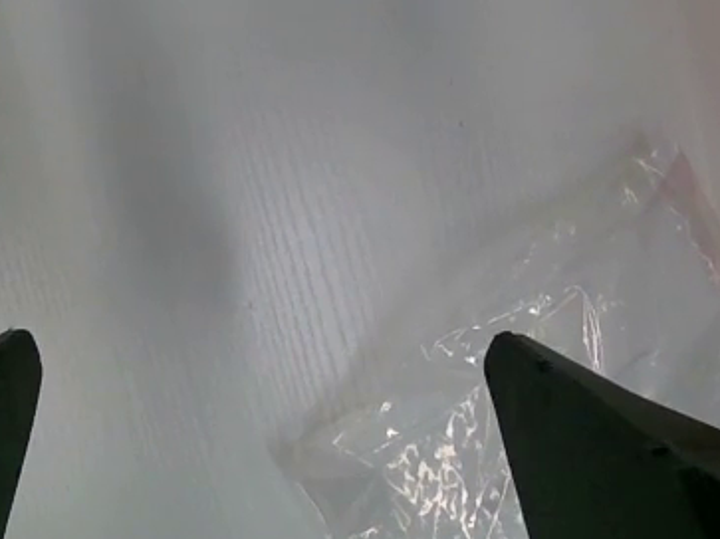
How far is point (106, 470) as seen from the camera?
29.5cm

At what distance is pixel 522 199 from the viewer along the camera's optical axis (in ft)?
1.086

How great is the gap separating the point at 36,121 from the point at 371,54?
13.1 cm

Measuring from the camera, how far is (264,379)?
309 mm

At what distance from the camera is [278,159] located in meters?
0.300

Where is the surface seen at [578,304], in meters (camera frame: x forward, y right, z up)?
(0.344, 0.093, -0.015)

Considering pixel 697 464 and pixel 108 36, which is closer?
pixel 697 464

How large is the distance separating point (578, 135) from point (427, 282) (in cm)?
8.9

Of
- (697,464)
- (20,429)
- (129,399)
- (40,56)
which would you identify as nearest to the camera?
(697,464)

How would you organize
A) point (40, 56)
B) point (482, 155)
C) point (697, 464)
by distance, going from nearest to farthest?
point (697, 464) → point (40, 56) → point (482, 155)

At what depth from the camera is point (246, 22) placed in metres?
0.290

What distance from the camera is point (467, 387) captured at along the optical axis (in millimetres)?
334

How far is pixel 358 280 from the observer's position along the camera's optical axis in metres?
0.315

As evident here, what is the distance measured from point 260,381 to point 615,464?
0.220m

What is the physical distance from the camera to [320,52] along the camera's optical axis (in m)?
0.299

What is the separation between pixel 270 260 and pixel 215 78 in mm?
73

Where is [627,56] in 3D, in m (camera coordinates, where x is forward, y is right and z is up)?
(0.336, 0.112, 0.090)

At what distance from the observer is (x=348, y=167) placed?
308 millimetres

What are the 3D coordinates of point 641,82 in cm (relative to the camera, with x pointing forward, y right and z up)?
(34.0, 11.9, 8.0)

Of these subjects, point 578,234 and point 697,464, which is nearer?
point 697,464

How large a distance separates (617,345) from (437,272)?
0.301 feet

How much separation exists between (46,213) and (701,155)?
10.88 inches

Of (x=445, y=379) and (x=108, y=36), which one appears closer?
(x=108, y=36)
